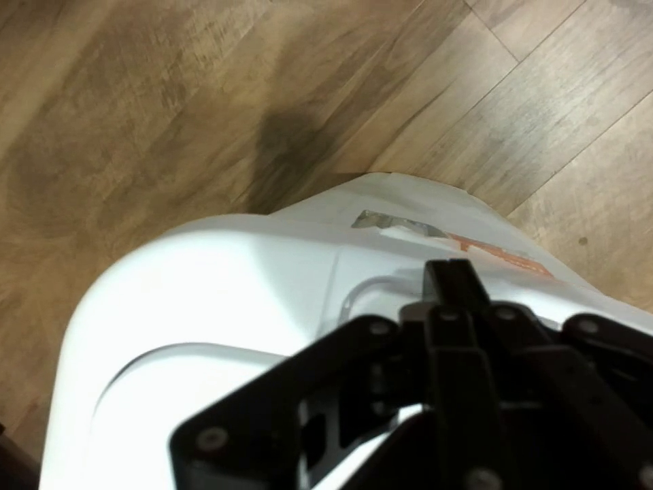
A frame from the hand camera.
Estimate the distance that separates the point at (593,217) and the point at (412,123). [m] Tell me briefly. Best guess: 0.292 m.
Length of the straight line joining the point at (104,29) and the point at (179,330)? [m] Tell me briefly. Just about 0.739 m.
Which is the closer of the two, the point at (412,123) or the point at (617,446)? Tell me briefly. The point at (617,446), by the look of it.
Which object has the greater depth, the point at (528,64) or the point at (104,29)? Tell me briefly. The point at (104,29), I'd say.
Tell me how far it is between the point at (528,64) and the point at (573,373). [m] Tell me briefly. Somewhere around 0.673 m.
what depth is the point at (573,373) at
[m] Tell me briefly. Somewhere near 0.094 m.
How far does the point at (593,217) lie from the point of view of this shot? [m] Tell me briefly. Estimated at 0.689 m.
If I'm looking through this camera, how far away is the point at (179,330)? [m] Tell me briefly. Close to 0.183 m.
